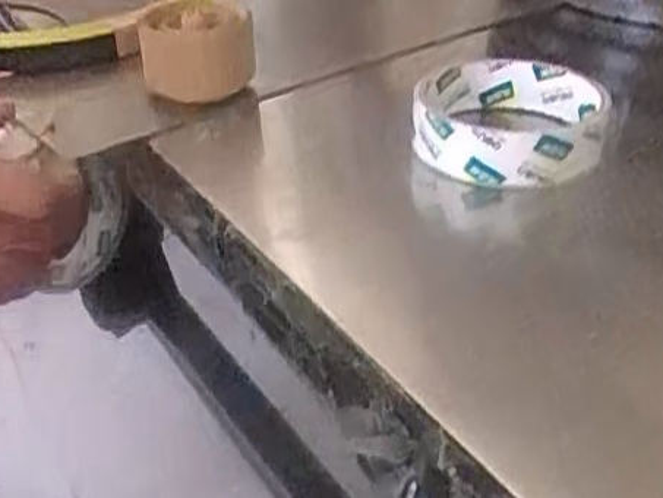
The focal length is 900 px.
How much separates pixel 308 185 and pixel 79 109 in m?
0.18

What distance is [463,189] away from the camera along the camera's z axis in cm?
38.8

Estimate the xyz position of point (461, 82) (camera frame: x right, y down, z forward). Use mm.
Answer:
(62, -79, 434)

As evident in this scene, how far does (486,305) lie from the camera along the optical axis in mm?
479

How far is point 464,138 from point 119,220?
0.22m

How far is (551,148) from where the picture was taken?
0.37m

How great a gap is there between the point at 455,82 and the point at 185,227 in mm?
151

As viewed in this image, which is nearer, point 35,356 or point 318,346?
point 318,346

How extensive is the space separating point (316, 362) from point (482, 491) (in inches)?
4.20

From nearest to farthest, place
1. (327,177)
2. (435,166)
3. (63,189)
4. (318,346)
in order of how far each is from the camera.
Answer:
(318,346) → (435,166) → (63,189) → (327,177)

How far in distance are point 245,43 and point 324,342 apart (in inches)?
8.45

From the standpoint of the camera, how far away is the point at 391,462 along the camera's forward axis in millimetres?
323

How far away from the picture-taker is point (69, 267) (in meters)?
0.50

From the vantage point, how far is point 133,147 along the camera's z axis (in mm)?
454

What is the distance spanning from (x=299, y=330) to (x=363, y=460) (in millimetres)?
57

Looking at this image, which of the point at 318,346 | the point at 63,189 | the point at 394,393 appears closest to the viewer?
the point at 394,393

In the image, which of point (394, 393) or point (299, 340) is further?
point (299, 340)

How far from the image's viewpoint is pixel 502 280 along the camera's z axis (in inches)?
17.99

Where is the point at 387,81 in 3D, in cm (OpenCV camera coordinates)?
(3.5, -10.4, 56.2)

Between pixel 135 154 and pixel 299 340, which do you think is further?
pixel 135 154

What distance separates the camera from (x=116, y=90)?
0.48 metres

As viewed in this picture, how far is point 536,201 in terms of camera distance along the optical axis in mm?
395

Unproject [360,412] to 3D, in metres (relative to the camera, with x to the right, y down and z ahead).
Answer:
(0.011, 0.061, 0.335)
